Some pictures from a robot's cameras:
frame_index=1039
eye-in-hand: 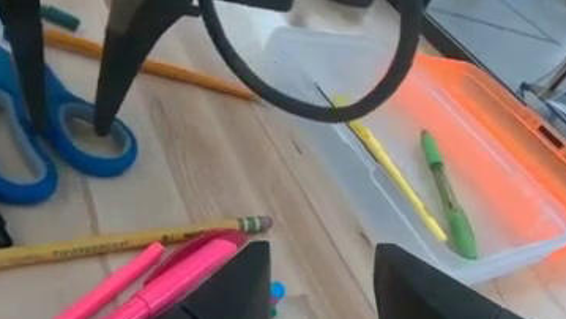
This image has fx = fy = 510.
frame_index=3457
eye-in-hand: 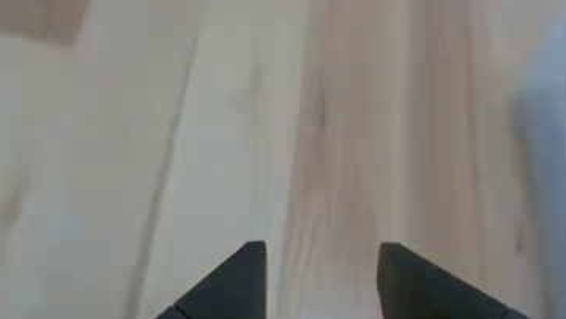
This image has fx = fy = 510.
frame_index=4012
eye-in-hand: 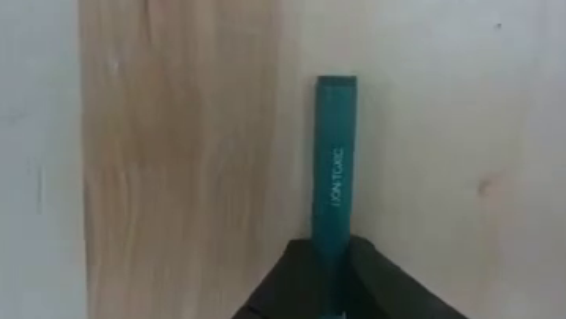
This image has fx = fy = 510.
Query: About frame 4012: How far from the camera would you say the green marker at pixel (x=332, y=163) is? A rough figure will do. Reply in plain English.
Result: The range from the camera to the green marker at pixel (x=332, y=163) is 9 centimeters.
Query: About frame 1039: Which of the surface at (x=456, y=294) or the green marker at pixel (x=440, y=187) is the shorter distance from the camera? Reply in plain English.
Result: Of the surface at (x=456, y=294) and the green marker at pixel (x=440, y=187), the shallower in depth is the surface at (x=456, y=294).
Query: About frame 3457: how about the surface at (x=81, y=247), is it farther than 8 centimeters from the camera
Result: yep
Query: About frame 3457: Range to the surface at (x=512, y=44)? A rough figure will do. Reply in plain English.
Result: The distance between the lens and the surface at (x=512, y=44) is 24 centimeters.
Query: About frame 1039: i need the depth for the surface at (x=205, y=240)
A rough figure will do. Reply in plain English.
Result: From the look of it, the surface at (x=205, y=240) is 24 centimeters from the camera.
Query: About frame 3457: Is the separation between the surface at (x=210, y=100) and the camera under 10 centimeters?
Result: nope
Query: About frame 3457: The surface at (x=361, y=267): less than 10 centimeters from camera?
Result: nope
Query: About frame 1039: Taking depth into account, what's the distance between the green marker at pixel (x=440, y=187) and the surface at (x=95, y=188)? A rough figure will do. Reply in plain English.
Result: The 3D distance between the green marker at pixel (x=440, y=187) and the surface at (x=95, y=188) comes to 23 centimeters.
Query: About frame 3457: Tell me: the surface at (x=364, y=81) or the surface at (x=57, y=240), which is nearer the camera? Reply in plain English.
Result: In the comparison between the surface at (x=364, y=81) and the surface at (x=57, y=240), the closer to the camera is the surface at (x=57, y=240).
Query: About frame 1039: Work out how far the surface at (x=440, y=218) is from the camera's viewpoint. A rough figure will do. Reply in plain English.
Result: Along the camera's viewing axis, the surface at (x=440, y=218) is 34 centimeters out.
